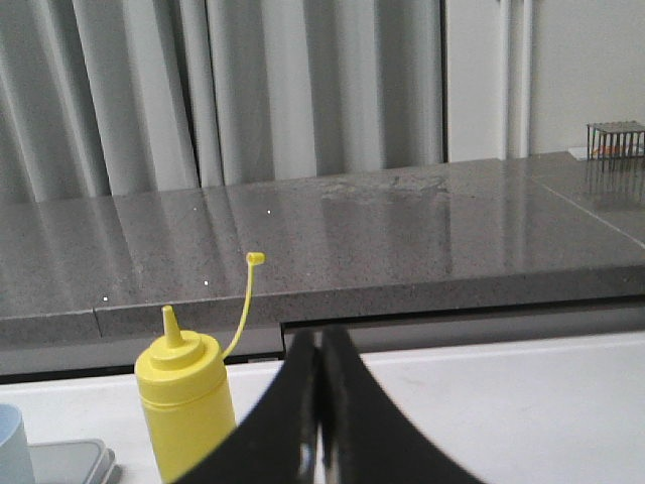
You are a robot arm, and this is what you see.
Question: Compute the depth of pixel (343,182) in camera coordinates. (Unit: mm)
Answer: approx. 1093 millimeters

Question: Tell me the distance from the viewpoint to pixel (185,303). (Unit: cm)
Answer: approx. 60.8 centimeters

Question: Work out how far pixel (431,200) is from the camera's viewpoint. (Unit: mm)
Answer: approx. 899 millimeters

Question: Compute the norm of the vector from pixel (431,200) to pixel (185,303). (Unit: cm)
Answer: approx. 48.9 centimeters

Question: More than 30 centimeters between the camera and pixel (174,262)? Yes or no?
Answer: yes

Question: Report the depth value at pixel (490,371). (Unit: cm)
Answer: approx. 57.0 centimeters

